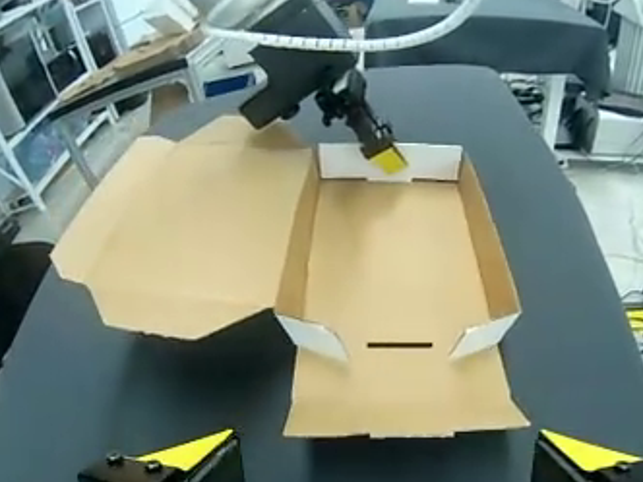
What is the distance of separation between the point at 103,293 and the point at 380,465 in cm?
22.2

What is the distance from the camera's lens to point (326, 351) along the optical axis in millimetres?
253

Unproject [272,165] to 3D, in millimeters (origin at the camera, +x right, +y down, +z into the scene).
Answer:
(-43, -65, 346)

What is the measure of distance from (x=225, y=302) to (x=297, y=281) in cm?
6.3

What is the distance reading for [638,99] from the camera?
1.303 m

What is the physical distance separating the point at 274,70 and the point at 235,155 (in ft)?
0.272

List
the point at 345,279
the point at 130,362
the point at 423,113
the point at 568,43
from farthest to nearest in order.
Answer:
the point at 568,43 → the point at 423,113 → the point at 130,362 → the point at 345,279

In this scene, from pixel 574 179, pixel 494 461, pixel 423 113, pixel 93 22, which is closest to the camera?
pixel 494 461

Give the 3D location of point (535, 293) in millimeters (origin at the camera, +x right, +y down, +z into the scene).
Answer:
(182, 41, 312)

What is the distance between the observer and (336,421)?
0.211 meters

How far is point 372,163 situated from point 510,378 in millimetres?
231

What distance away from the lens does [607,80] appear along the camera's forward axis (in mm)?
982

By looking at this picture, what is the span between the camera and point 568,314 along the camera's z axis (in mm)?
289

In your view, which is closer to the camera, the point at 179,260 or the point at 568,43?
the point at 179,260

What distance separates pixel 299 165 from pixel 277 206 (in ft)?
0.184

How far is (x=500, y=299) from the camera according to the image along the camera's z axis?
0.267 meters

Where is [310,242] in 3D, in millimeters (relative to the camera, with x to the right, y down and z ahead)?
(-9, 2, 337)

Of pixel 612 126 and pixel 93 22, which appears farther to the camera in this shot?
pixel 93 22

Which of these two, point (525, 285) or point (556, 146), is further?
point (556, 146)

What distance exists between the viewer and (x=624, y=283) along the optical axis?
1101mm

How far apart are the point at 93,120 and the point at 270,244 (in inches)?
133.15

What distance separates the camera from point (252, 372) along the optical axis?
0.321 meters

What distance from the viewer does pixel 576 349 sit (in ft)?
0.872
